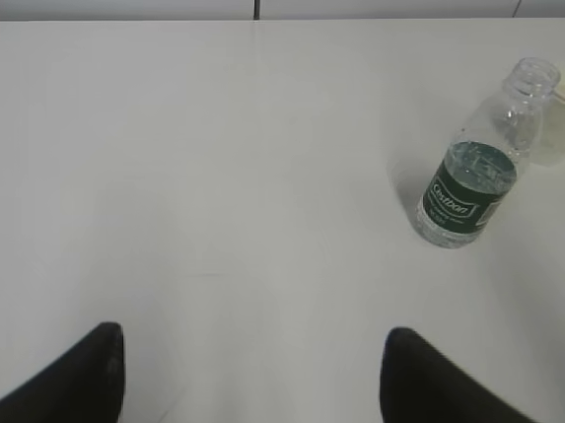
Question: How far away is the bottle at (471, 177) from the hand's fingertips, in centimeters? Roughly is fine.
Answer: Approx. 31 cm

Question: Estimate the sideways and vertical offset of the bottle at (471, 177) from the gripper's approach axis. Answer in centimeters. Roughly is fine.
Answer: Right 17 cm and down 3 cm

